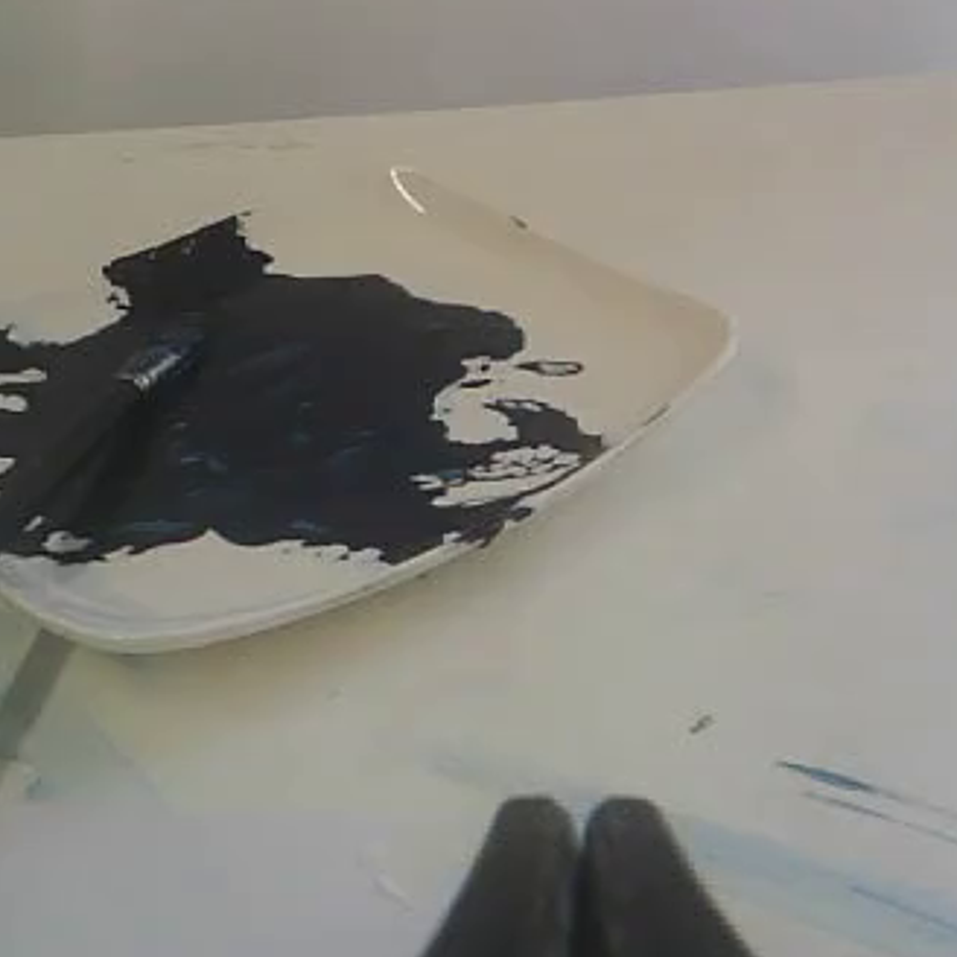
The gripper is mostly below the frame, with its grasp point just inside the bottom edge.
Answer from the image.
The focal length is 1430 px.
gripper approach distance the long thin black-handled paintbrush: 33.2 centimetres.
